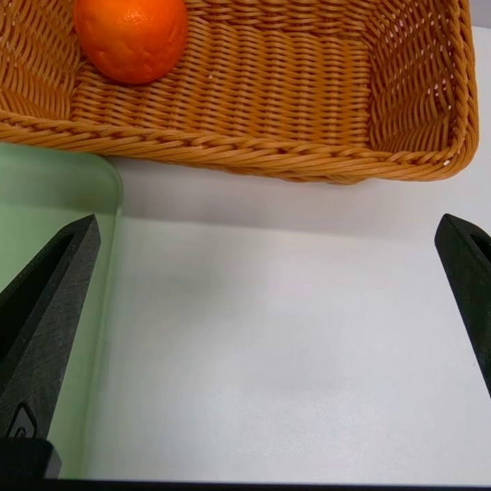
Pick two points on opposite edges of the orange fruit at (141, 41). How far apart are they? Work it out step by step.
Real span ≈ 6.9 cm
Edge pixels: (80, 41), (186, 41)
Apparent span = 186 - 80 = 106 px
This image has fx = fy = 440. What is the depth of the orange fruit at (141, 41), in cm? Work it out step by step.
Distance = focal length * real span / apparent span = 440 * 6.9 / 106 = 28.6 cm
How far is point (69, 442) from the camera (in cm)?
27.1
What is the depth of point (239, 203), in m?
0.330
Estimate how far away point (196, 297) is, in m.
0.307
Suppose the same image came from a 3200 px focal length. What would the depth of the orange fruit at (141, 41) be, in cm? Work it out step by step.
Distance = focal length * real span / apparent span = 3200 * 6.9 / 106 = 208.3 cm
